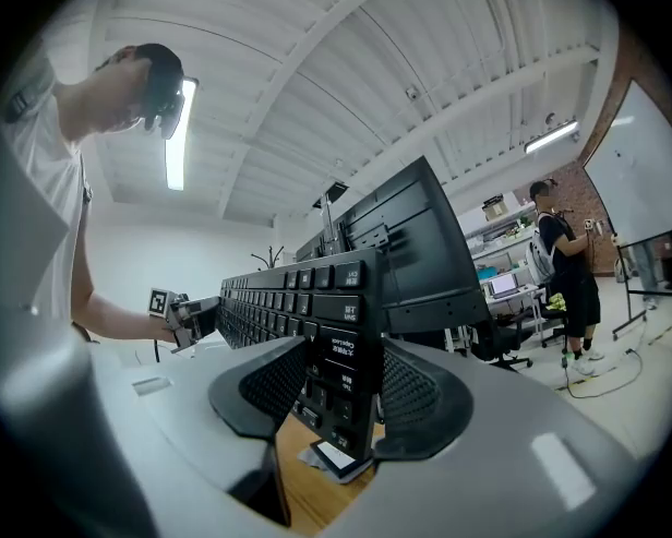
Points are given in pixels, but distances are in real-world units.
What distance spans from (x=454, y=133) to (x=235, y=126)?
2.608 m

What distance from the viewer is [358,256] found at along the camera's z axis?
0.094 m

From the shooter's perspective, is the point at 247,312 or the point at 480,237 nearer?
the point at 247,312

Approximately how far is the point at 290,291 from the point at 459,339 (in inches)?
115.20

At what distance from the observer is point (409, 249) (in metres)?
0.600

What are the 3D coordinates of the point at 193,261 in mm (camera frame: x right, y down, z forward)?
(-1894, -86, 1802)

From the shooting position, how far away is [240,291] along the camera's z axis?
178mm

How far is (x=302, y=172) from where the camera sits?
2.003 m

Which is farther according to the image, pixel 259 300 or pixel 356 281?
pixel 259 300

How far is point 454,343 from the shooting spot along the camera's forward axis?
1.932 meters

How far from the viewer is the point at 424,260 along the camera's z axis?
55.3 cm

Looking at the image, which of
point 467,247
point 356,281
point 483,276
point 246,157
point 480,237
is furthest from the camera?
point 480,237

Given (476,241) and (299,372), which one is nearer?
(299,372)

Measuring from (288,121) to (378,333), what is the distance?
6.553 feet

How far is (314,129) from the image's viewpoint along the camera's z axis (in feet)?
4.668

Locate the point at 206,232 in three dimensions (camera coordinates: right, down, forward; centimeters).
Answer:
(-188.8, -50.9, 202.1)

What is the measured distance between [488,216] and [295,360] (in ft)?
10.723

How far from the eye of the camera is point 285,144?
153.6 centimetres

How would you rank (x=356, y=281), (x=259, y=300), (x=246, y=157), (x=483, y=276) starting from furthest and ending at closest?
1. (x=483, y=276)
2. (x=246, y=157)
3. (x=259, y=300)
4. (x=356, y=281)

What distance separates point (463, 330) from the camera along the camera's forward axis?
82.72 inches

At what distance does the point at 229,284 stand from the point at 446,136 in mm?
2740

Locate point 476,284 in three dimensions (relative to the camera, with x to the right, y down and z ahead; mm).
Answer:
(447, 53, 428)

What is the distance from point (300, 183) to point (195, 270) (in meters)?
1.871
